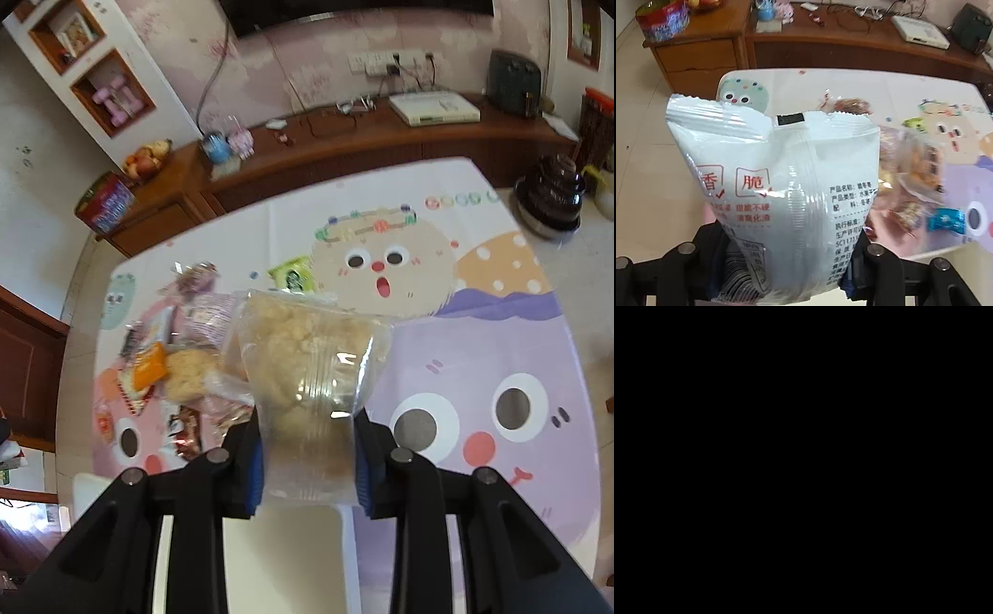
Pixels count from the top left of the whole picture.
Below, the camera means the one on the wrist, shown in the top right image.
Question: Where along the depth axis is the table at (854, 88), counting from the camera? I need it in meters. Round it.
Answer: Close to 0.45 m.

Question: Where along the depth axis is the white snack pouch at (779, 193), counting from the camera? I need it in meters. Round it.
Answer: Close to 0.07 m.

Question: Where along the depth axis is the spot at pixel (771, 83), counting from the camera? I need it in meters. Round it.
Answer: Close to 0.44 m.

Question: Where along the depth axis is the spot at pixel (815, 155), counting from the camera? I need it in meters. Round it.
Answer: Close to 0.08 m.

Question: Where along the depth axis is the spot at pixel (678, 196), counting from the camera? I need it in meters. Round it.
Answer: Close to 0.96 m.

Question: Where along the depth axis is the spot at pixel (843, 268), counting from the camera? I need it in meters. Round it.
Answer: Close to 0.08 m.

